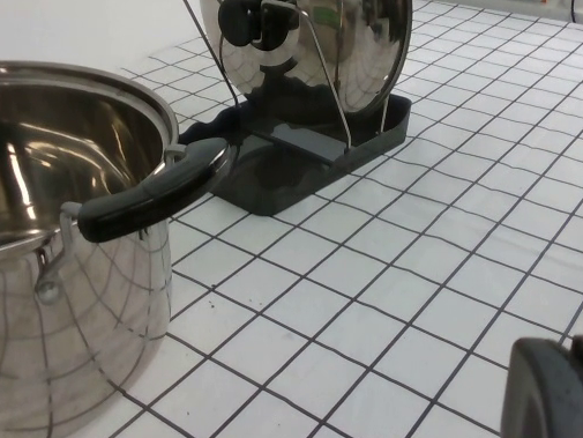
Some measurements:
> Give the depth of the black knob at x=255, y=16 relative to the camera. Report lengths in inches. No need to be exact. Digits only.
21
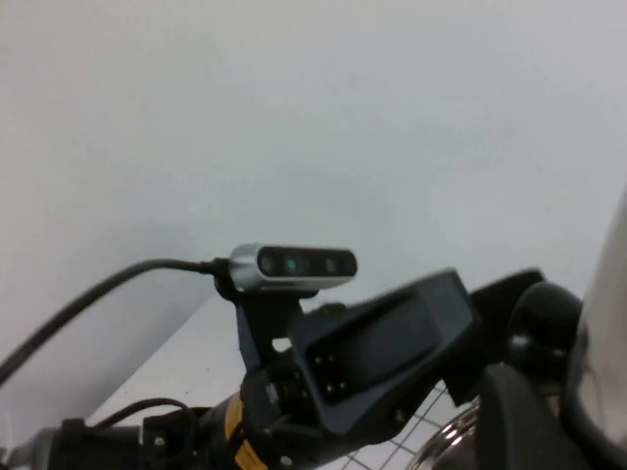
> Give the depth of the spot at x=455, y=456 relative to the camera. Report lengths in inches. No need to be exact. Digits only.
17
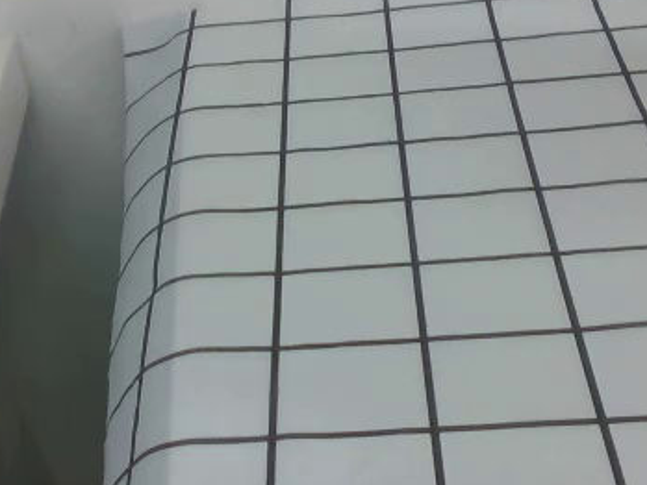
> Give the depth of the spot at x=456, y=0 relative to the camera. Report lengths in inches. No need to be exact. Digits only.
22
